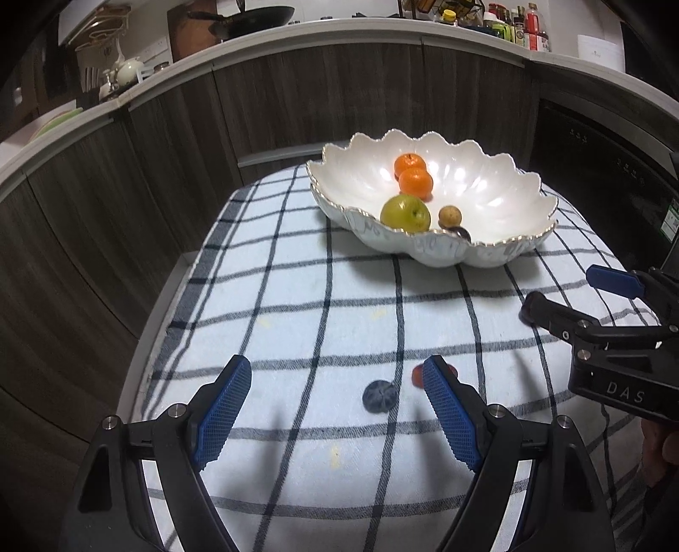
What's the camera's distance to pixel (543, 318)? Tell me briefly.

Depth: 4.7 inches.

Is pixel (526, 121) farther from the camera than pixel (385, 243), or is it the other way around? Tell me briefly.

Looks like pixel (526, 121).

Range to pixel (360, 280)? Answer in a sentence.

Pixel (360, 280) sits about 9.0 inches away.

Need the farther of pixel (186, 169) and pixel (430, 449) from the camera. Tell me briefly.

Pixel (186, 169), by depth.

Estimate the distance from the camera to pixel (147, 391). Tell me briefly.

Around 6.3 inches.

